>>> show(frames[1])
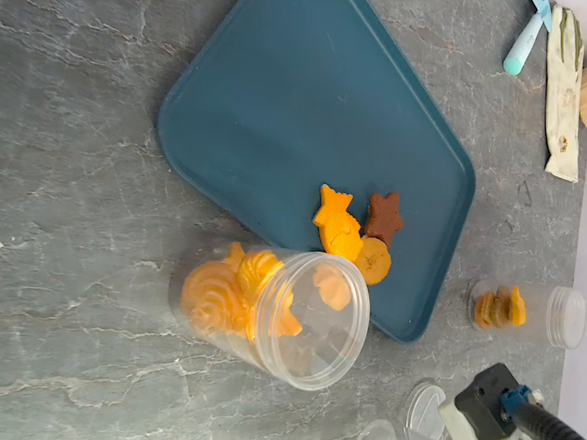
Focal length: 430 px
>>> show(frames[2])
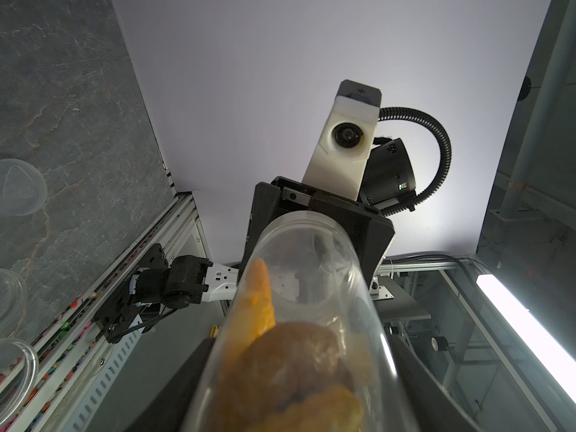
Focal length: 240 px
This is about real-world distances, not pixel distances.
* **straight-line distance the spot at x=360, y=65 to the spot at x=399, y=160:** 455 millimetres.
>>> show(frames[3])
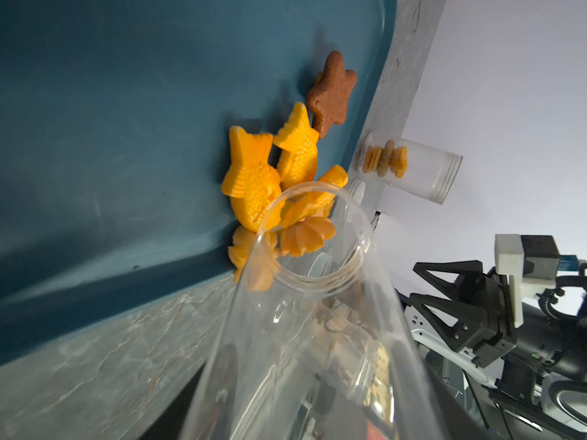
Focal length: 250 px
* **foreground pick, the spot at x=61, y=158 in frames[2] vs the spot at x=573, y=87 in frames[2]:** The spot at x=61, y=158 in frames[2].
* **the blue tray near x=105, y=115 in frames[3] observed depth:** 80 millimetres.
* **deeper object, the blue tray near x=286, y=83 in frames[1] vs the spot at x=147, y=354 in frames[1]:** The blue tray near x=286, y=83 in frames[1].
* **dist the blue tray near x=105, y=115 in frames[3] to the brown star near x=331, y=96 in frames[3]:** 129 millimetres.
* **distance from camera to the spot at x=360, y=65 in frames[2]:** 570 millimetres.
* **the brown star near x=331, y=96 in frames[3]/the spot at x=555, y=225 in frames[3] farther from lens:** The spot at x=555, y=225 in frames[3].
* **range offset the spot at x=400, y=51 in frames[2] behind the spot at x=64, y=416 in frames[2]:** 207 millimetres.
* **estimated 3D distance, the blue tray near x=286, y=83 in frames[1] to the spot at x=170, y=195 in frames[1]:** 119 millimetres.
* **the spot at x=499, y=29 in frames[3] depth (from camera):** 488 millimetres.
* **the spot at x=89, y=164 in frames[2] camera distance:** 403 millimetres.
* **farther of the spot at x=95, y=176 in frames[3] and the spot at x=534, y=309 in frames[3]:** The spot at x=534, y=309 in frames[3].
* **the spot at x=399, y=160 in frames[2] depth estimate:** 225 millimetres.
